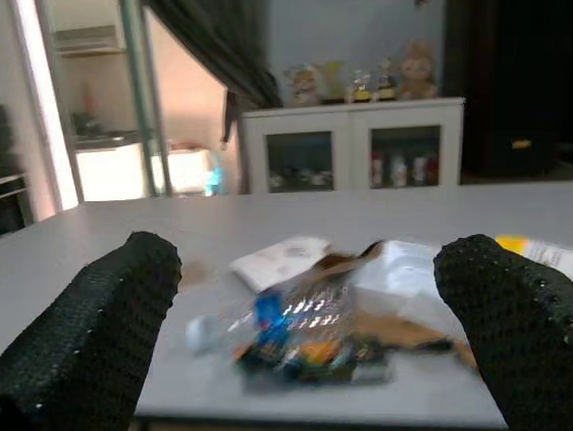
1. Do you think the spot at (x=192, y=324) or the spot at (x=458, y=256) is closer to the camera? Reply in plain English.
The spot at (x=458, y=256), I think.
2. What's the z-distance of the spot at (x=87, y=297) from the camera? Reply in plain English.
It's 0.068 m away.
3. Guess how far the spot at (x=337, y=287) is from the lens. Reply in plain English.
0.386 m or so.
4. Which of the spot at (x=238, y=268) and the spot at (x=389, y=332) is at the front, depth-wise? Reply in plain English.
It's the spot at (x=389, y=332).
